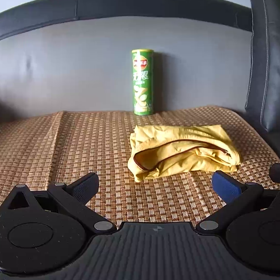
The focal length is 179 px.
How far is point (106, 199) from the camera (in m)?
0.316
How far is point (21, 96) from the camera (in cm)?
48.4
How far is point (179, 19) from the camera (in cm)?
49.4
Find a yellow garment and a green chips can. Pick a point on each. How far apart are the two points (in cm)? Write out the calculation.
Yellow garment: pixel (182, 152), depth ≈ 37.4 cm
Green chips can: pixel (142, 83), depth ≈ 52.4 cm
Offset across the image ≈ 21.0 cm
Depth offset = 52.4 - 37.4 = 15.0 cm
Straight-line distance = √(offset across the image² + depth offset²) = √(21.0² + 15.0²) = 25.8 cm
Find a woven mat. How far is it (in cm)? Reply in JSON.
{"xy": [40, 145], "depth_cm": 42.0}
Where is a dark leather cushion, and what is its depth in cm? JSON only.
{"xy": [279, 63], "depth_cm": 45.9}
